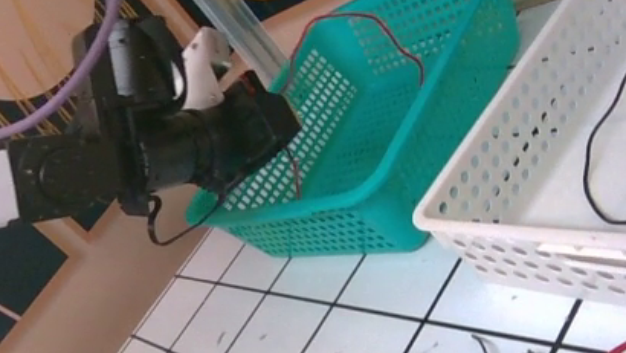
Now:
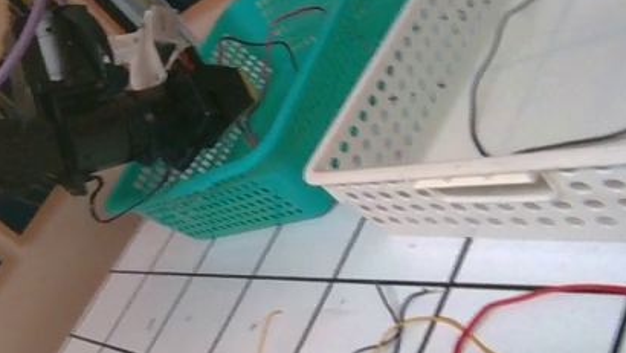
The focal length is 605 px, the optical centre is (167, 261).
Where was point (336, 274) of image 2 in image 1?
[428, 315]
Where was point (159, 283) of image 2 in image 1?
[229, 295]
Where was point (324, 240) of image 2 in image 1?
[415, 278]
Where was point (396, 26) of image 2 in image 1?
[516, 71]
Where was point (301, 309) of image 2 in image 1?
[389, 346]
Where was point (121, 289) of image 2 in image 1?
[187, 296]
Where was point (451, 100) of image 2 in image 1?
[561, 149]
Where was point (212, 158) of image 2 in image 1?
[292, 174]
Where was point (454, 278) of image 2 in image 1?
[562, 339]
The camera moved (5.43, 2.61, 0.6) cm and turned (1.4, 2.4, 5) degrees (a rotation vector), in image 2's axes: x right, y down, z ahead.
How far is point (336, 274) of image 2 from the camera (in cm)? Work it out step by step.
Match in image 1: (428, 315)
Lens distortion: small
Without the rotation = (428, 315) rotated by (-1.4, -2.4, -5) degrees = (403, 307)
Parallax in x = 403 − 336 = 67 px
Pixels from centre = 403 − 167 = 236 px
Depth = (focal length × move right − pixels from centre × move ahead) ÷ parallax = (605 × 5.43 − 236 × 0.6) ÷ 67 = (3285.15 − 141.6) ÷ 67 = 3143.55 ÷ 67 = 46.9 cm
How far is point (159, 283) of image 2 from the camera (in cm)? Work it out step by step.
Match in image 1: (229, 295)
Lens distortion: small
Without the rotation = (229, 295) rotated by (-1.4, -2.4, -5) degrees = (207, 305)
Parallax in x = 207 − 159 = 48 px
Pixels from centre = 207 − 167 = 40 px
Depth = (focal length × move right − pixels from centre × move ahead) ÷ parallax = (605 × 5.43 − 40 × 0.6) ÷ 48 = (3285.15 − 24) ÷ 48 = 3261.15 ÷ 48 = 67.9 cm
